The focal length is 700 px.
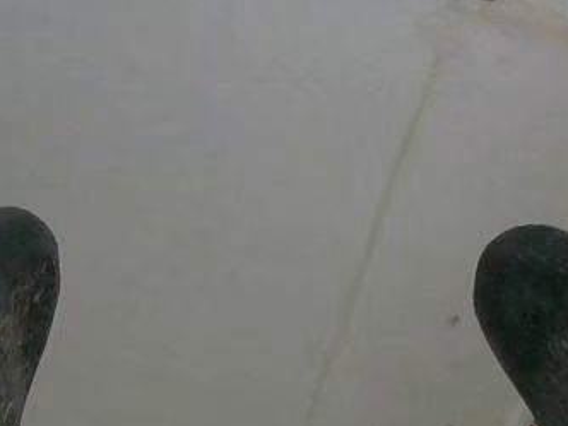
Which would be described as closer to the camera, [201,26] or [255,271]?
[201,26]

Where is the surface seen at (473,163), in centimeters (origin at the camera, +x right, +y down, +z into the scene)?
(19.3, -5.2, 73.5)

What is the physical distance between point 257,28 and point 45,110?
0.700 feet

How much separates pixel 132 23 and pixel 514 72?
366mm

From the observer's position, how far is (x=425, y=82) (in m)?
0.68

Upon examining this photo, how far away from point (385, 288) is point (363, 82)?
0.25 meters

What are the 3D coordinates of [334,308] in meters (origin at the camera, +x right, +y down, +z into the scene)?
(0.056, 0.108, 0.808)

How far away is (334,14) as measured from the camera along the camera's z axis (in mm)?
628

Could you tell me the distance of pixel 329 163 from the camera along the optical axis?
2.332 ft

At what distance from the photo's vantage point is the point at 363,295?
2.635 ft

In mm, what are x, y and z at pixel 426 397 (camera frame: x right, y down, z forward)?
(176, 229, 895)

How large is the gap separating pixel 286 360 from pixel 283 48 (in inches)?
14.93

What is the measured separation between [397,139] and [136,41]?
275mm

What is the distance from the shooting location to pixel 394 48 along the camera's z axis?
0.65 m

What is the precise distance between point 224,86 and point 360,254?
247mm

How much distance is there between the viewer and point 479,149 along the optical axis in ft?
2.39

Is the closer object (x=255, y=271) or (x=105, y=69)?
(x=105, y=69)

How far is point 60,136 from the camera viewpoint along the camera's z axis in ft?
2.14

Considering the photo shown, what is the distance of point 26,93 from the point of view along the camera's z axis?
628 millimetres

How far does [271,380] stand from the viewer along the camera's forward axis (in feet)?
2.78
